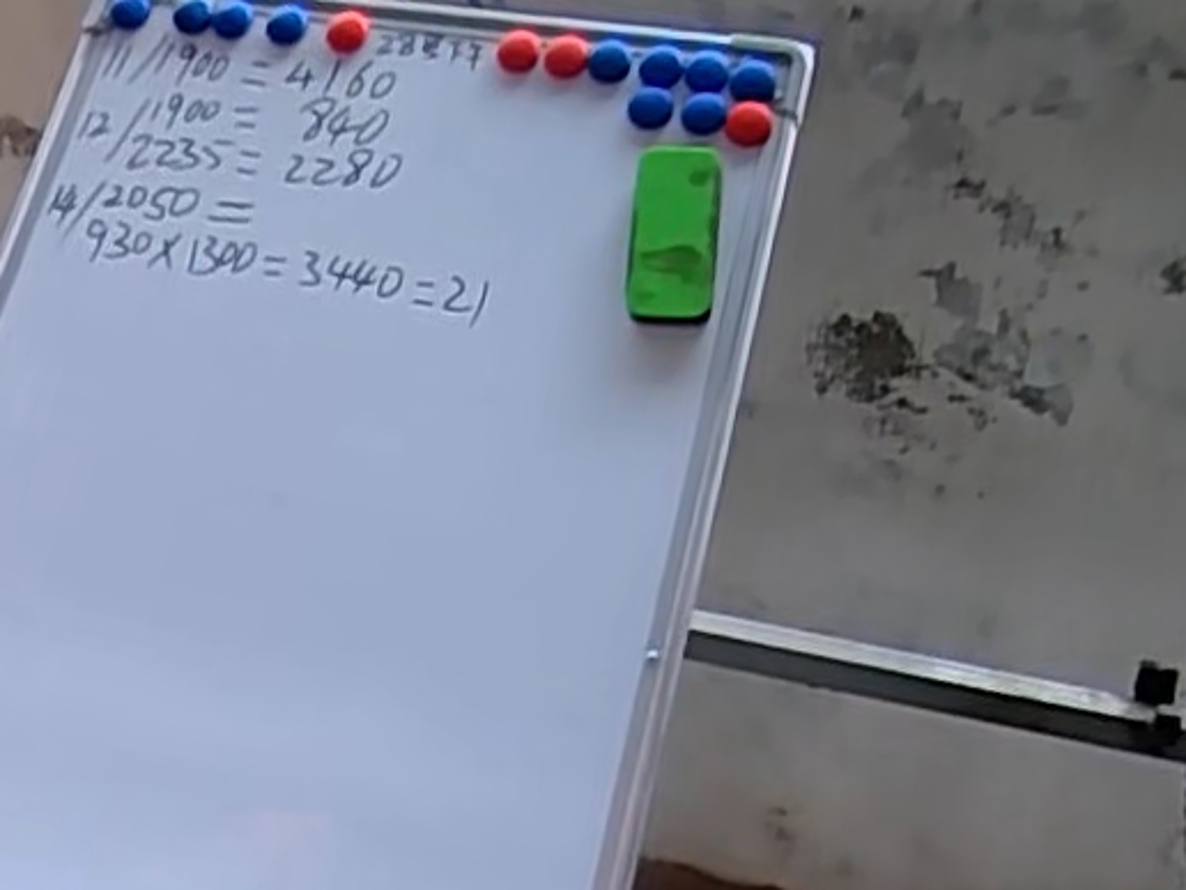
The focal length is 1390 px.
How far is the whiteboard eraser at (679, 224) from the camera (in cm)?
81.5
